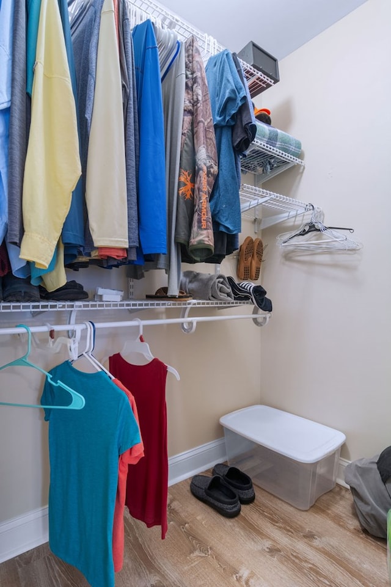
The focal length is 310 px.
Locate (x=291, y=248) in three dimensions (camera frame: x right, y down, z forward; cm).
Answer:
(55, -26, 177)

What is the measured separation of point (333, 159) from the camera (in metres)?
1.66

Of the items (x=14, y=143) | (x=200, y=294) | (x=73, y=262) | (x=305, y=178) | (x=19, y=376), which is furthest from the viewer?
(x=305, y=178)

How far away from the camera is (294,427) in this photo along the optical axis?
1652 mm

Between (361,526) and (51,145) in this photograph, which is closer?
(51,145)

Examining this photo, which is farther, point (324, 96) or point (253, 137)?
point (324, 96)

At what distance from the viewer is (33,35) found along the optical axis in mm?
775

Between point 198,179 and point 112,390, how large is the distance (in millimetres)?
692

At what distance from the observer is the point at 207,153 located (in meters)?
1.04

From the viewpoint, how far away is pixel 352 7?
5.11ft

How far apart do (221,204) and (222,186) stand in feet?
0.22

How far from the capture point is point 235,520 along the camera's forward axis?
1336mm

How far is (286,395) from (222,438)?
0.46 meters

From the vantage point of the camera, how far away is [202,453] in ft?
5.63

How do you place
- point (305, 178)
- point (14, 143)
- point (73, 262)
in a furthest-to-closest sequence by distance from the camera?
point (305, 178), point (73, 262), point (14, 143)

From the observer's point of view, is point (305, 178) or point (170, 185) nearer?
point (170, 185)

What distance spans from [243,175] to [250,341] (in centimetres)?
106

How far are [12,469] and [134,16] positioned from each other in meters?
1.76

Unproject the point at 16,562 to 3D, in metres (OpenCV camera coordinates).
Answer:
(-0.65, 0.97, 1.13)

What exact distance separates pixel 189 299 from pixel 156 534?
0.96 meters

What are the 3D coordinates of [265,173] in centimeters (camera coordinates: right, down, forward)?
(42, -72, 188)

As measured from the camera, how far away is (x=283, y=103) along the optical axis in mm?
1924

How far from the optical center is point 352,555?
1152 millimetres
